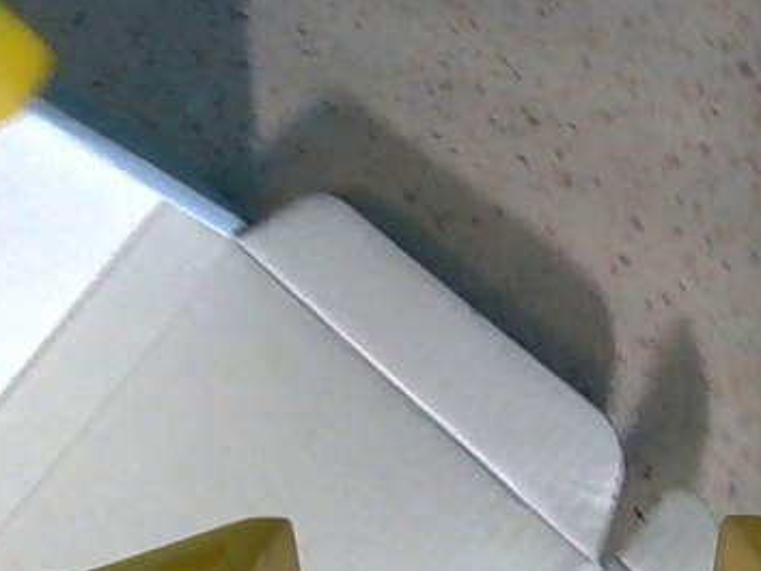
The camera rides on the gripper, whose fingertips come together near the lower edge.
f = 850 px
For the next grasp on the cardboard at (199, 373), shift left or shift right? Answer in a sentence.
The side of the gripper that the cardboard at (199, 373) is on is the left.
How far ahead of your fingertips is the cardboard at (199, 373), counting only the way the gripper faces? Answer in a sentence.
Projected onto the approach axis, the distance from the fingertips to the cardboard at (199, 373) comes to 12.9 centimetres.
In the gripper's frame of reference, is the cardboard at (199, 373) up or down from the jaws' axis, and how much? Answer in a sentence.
The gripper's vertical error to the cardboard at (199, 373), expressed in its own frame, is 6.5 centimetres down.
